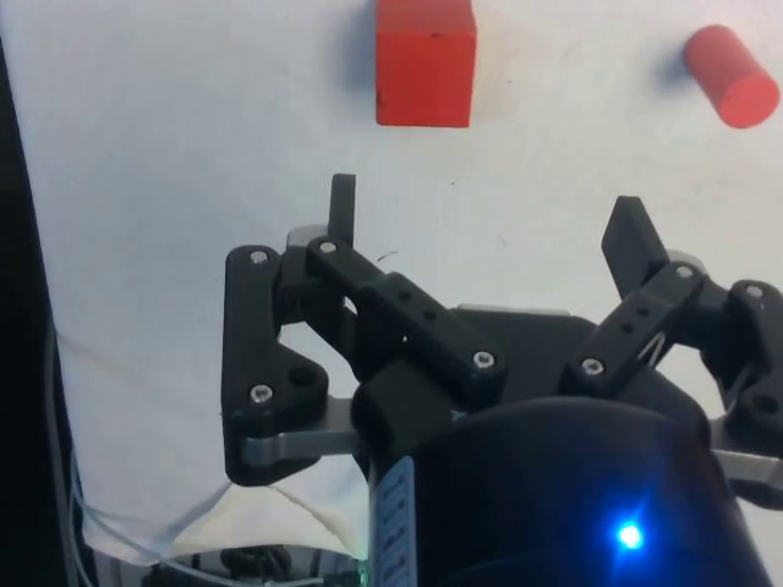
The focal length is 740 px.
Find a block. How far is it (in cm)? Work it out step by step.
Location: (425, 37)
Opposite edges: (376, 63), (474, 63)
Apparent size = 474 - 376 = 98 px
Actual size: about 4.7 cm
Distance from the camera = focal length * actual size / apparent size = 740 * 4.7 / 98 = 35.5 cm
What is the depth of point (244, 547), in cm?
73.3
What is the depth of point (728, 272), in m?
0.512
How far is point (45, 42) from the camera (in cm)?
40.9
